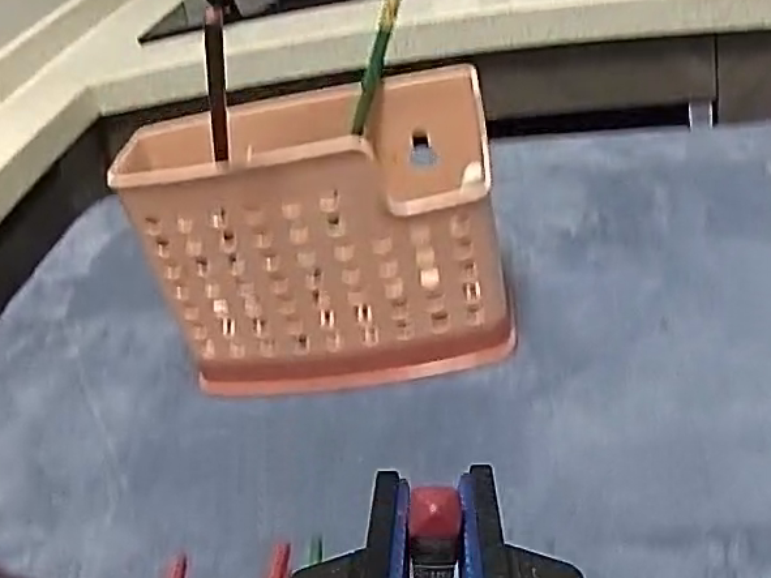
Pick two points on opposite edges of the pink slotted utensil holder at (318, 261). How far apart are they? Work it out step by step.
Actual span ≈ 16.1 cm
Edges: (287, 96), (338, 387)
Apparent span = √((338 - 287)² + (387 - 96)²) = 295 px
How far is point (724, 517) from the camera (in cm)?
33.5
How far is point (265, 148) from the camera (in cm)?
42.5
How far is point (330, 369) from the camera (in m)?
0.444
